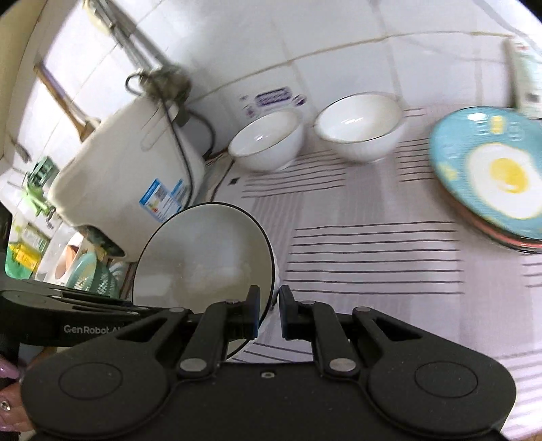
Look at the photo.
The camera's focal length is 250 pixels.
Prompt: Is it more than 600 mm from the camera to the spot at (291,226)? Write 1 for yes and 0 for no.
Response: 0

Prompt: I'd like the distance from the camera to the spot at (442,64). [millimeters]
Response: 230 mm

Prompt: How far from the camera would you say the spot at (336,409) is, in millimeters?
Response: 40 mm

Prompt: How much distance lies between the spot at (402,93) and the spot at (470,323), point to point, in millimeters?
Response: 327 mm

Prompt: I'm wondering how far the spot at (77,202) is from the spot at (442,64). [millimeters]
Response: 537 mm

